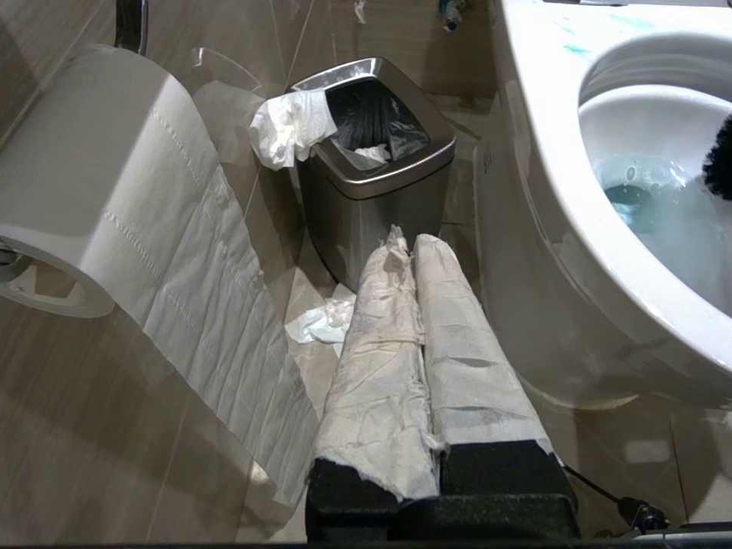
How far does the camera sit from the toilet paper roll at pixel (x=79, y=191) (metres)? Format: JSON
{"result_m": 0.19}
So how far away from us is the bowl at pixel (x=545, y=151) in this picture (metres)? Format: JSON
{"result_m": 0.47}
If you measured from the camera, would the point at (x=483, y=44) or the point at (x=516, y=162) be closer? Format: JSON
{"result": "point at (x=516, y=162)"}
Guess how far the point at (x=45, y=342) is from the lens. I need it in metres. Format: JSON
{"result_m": 0.30}
